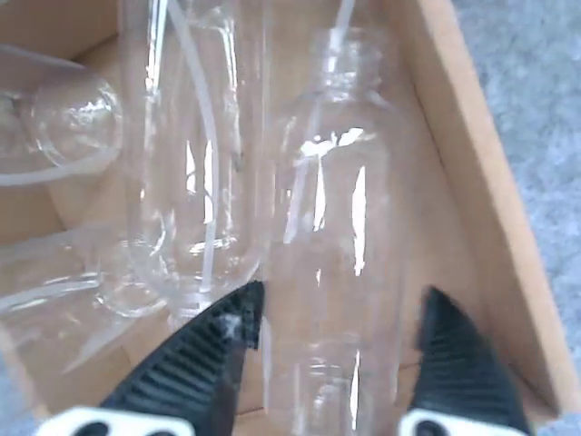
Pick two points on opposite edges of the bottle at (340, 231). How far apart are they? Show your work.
Physical size ≈ 4.5 cm
Endpoints: (272, 230), (404, 233)
Size in pixels = √((404 − 272)² + (233 − 230)²) = 132 px
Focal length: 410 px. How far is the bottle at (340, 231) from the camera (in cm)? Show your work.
Depth = focal length × physical size ÷ size in pixels = 410 × 4.5 ÷ 132 = 14.0 cm
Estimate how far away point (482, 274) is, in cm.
13.0
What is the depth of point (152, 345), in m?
0.164
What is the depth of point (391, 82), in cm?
12.9
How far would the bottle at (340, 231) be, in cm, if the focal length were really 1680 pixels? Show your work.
Depth = focal length × physical size ÷ size in pixels = 1680 × 4.5 ÷ 132 = 57.3 cm
